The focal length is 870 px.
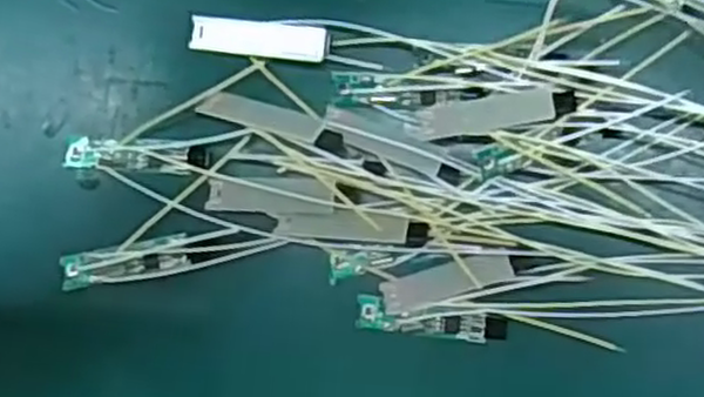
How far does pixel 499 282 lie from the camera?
0.672 feet

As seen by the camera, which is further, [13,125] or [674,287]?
[13,125]

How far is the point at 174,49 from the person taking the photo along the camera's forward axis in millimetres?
224

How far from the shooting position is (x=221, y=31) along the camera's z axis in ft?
0.718

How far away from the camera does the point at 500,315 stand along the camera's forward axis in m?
0.210

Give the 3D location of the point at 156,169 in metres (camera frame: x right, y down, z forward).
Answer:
(-0.048, -0.007, 0.221)

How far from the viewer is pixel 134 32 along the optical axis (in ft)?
0.738

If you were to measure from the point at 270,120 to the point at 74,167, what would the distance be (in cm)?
5.2

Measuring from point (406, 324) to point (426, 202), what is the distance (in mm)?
30

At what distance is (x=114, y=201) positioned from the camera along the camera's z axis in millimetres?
222

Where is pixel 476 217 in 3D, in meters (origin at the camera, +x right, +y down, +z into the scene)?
(0.030, 0.005, 0.206)

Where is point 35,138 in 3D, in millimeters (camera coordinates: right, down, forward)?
(-80, -15, 226)

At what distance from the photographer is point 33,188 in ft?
0.741

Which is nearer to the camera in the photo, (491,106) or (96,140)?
(491,106)

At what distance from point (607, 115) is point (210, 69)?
0.099 meters

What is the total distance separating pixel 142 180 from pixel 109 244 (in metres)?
0.018

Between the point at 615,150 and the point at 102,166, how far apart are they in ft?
0.418

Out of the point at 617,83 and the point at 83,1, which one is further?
the point at 83,1

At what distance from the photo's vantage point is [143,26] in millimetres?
225

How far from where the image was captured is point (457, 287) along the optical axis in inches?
8.16
